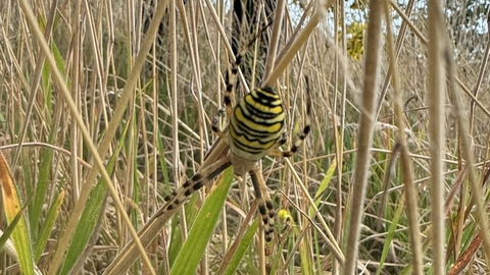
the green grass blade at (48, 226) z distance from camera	21.8cm
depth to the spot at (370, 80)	12.0cm
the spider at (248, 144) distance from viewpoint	18.6cm
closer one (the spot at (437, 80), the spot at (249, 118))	The spot at (437, 80)
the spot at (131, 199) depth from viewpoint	24.0cm
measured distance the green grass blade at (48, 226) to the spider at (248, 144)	6.4cm
